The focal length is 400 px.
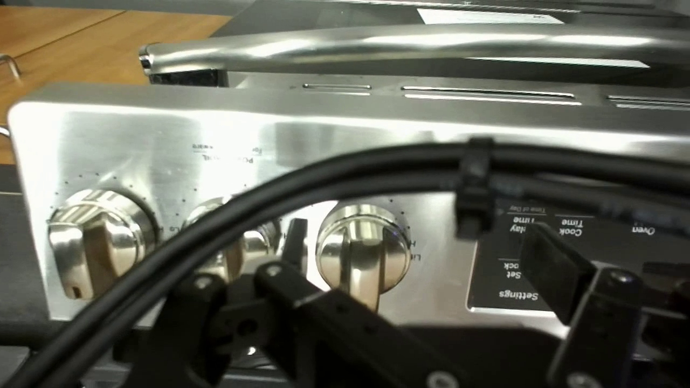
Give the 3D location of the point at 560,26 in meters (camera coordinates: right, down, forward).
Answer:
(0.152, -0.119, 0.281)

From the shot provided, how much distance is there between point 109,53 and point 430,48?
2.065ft

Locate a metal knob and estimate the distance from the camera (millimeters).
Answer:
(364, 253), 191 millimeters

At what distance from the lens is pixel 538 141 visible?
195mm

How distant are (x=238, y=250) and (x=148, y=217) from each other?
64mm

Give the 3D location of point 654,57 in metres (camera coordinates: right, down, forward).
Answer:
(0.218, -0.096, 0.280)

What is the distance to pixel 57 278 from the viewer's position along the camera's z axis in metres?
0.236

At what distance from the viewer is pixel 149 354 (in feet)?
0.275

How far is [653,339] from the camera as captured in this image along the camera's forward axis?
116 millimetres

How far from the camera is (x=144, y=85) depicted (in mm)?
216

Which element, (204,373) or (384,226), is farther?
(384,226)

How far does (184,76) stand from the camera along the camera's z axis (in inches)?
12.05

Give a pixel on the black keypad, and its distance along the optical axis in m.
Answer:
(496, 280), 0.225 m

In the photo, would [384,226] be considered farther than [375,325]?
Yes

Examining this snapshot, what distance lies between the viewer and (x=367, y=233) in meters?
0.194

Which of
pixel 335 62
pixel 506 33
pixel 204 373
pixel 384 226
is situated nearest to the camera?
pixel 204 373

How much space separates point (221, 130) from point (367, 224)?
8.8 centimetres

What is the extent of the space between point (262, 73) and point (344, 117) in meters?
0.135

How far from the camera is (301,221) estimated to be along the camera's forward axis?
0.499 ft
